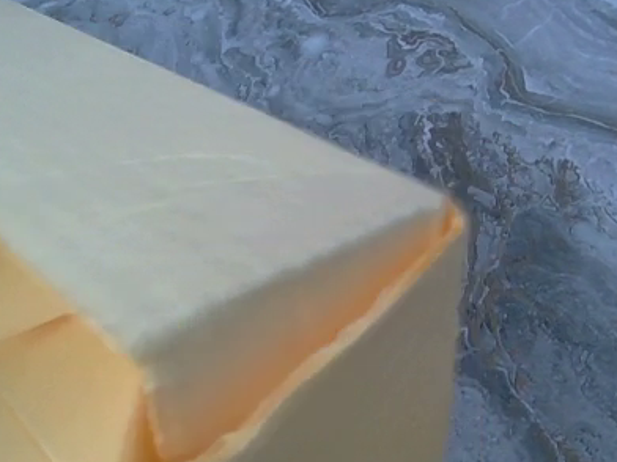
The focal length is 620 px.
The estimated depth of the spot at pixel <419, 18> from the camera is thirty-nine centimetres.
The estimated depth of the spot at pixel <194, 22> from the camera is forty-three centimetres.
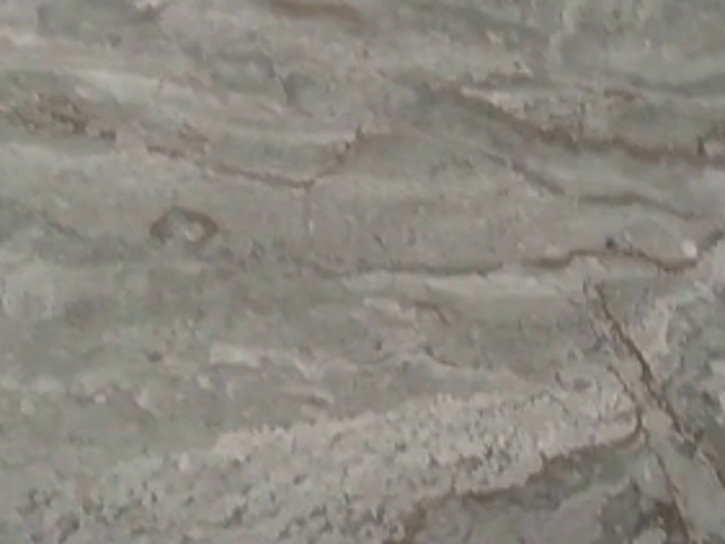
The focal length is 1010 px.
The estimated depth of the spot at pixel <501, 369> from the camera is twenty-two centimetres.
The estimated depth of the spot at pixel <377, 137> from the camera is twenty-six centimetres.
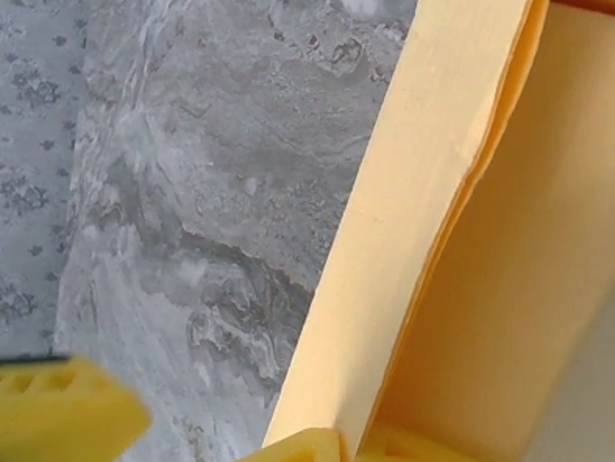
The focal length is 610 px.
The estimated depth of the spot at pixel <136, 174> from the camera is forty-eight centimetres.
The estimated depth of the spot at pixel <13, 275> from the camera is sixty-six centimetres.
